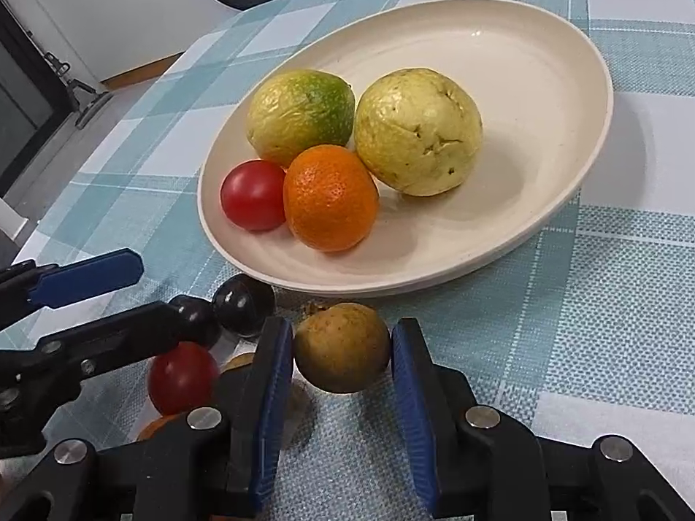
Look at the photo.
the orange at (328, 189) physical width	3.4 cm
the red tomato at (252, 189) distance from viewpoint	19.0 cm
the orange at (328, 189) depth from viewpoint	15.3 cm
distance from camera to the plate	19.3 cm
